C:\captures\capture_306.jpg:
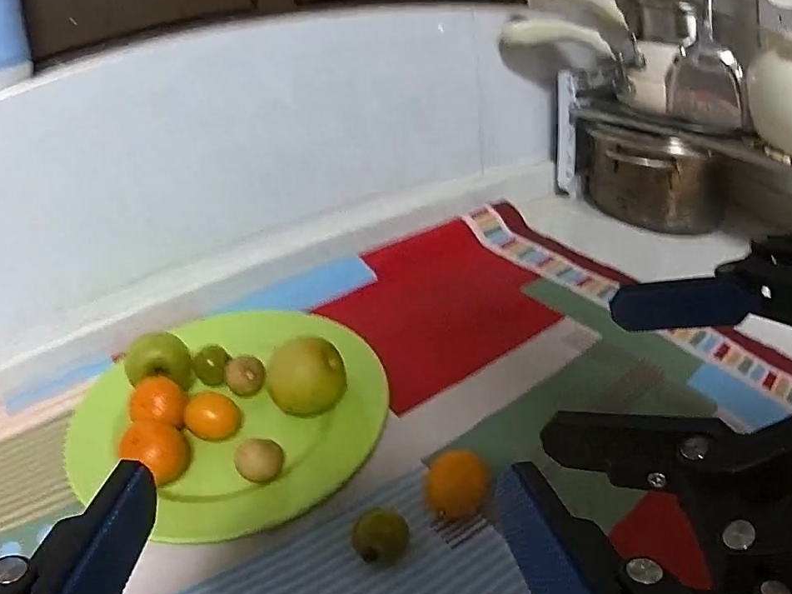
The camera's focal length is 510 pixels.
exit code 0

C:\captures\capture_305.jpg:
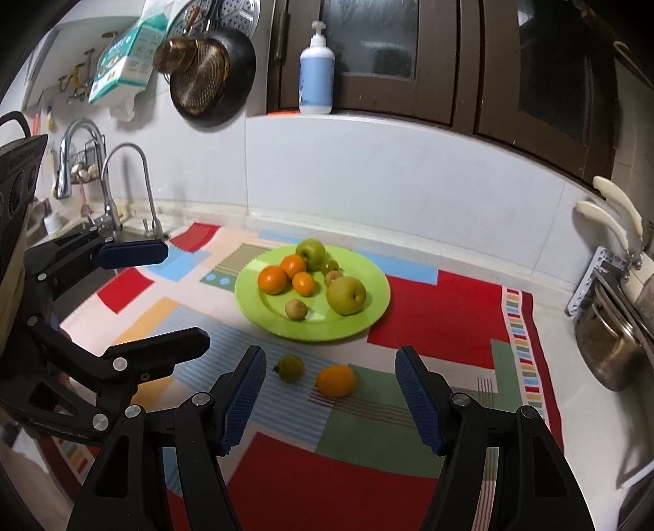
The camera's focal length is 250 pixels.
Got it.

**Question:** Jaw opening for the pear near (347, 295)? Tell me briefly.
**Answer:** Looks like 2.0 inches.

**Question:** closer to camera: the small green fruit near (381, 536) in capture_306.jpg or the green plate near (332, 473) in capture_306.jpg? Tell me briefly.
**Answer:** The small green fruit, it seems.

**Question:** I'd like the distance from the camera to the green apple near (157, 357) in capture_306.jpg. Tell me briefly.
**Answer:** It's about 13.3 inches away.

